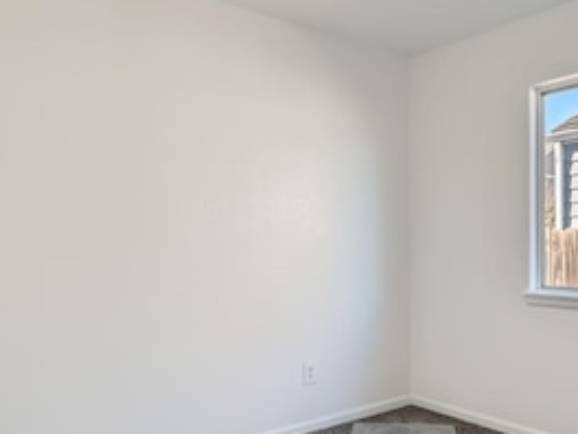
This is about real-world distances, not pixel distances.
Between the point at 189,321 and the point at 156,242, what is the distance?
422 mm

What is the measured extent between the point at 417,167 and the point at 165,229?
1.70 metres

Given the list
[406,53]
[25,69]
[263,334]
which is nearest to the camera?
[25,69]

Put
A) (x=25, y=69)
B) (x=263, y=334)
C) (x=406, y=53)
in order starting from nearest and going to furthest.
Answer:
(x=25, y=69) → (x=263, y=334) → (x=406, y=53)

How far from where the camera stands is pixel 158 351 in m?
2.94

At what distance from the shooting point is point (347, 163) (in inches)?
141

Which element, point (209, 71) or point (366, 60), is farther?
point (366, 60)

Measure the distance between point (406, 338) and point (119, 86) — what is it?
226cm

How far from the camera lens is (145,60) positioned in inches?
117

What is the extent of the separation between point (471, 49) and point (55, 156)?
2327 millimetres

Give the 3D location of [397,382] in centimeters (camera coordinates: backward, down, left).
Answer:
(-374, 109, -73)

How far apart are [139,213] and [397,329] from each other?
179 cm

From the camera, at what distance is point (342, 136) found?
11.8 feet

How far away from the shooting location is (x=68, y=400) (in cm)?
273

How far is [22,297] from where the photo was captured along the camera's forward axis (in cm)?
267

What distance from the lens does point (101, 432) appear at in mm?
2787

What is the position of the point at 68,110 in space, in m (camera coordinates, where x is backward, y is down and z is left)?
(-2.79, -0.45, 0.91)

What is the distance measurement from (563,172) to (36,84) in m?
2.57

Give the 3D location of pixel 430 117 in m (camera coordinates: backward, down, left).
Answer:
(-3.73, -0.64, -0.94)

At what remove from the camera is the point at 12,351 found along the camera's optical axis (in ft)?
8.64

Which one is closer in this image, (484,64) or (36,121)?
(36,121)

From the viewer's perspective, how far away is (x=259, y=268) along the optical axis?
10.7 feet

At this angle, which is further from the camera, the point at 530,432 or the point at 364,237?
the point at 364,237
